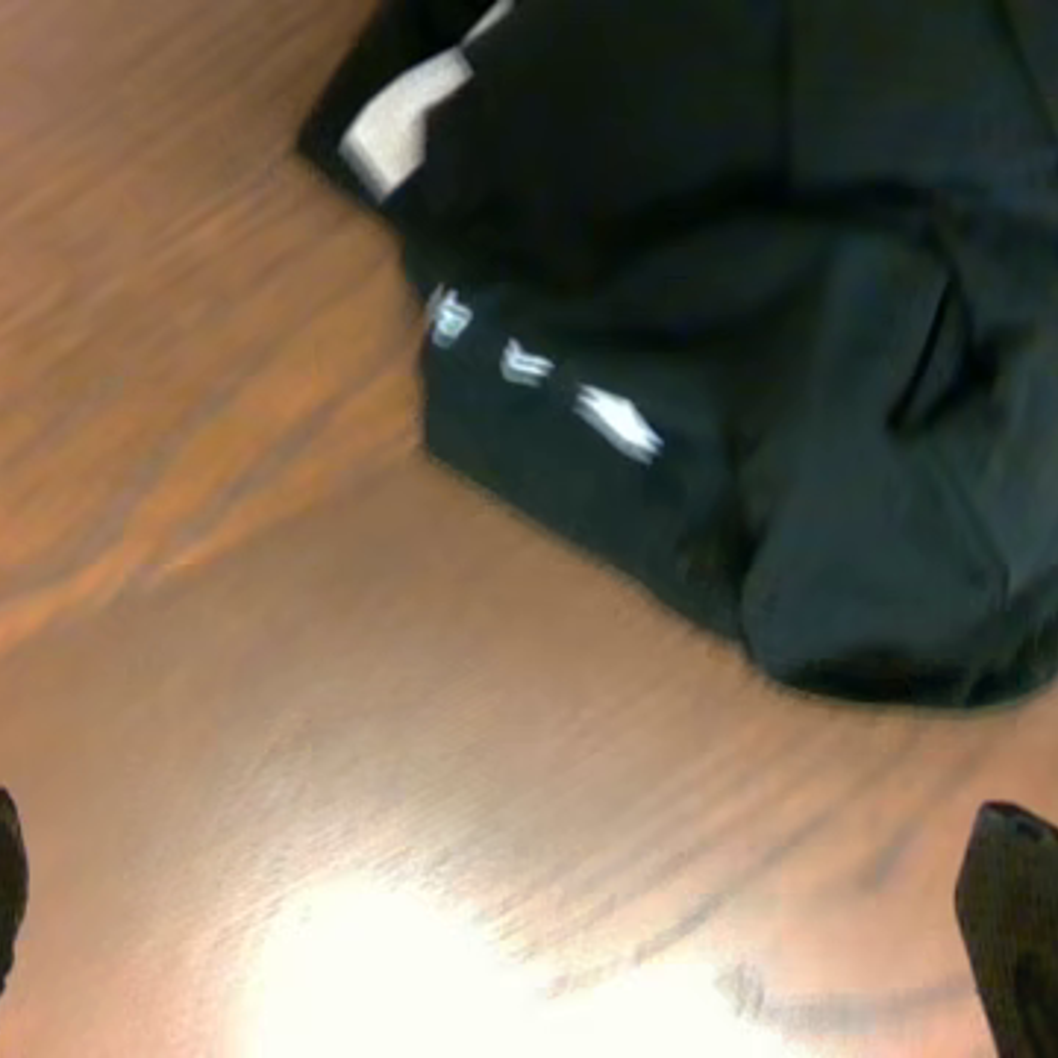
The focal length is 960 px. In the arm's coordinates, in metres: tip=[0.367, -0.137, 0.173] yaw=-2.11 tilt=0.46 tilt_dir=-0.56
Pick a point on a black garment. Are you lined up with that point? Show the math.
Black garment: pixel (974, 254)
Spot straight below the gripper: (488, 660)
Error right in the picture ≈ 0.098 m
Error up in the picture ≈ 0.092 m
Picture right, in the arm's axes = (cos(yaw), sin(yaw)) = (cos(-2.11), sin(-2.11)) = (-0.513, -0.858)
Picture up, in the arm's axes = (-sin(yaw), cos(yaw)) = (0.858, -0.513)
Move = error right × picture right + error up × picture up = 0.098 × (-0.513, -0.858) + 0.092 × (0.858, -0.513) = (0.029, -0.131) m
New position = tip + move = (0.367, -0.137) + (0.029, -0.131) = (0.396, -0.268) m
Distance to move = √(0.029² + (-0.131)²) = 0.134 m
Lined up (within 0.02 m)? 0.134 ≥ 0.02, so no
